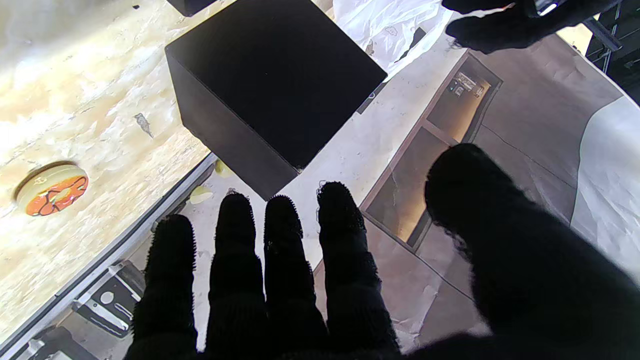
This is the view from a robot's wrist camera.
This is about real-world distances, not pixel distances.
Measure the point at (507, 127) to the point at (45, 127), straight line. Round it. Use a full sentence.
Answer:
The point at (507, 127) and the point at (45, 127) are 98 centimeters apart.
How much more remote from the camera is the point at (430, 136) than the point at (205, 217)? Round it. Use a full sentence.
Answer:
The difference in camera distance, the point at (430, 136) minus the point at (205, 217), is 17 centimeters.
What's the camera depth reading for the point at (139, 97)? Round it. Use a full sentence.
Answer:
The distance between the lens and the point at (139, 97) is 23 centimeters.
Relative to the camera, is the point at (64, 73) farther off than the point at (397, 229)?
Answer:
no
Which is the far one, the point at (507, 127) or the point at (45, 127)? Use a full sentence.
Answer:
As for the point at (507, 127) and the point at (45, 127), the farther away is the point at (507, 127).
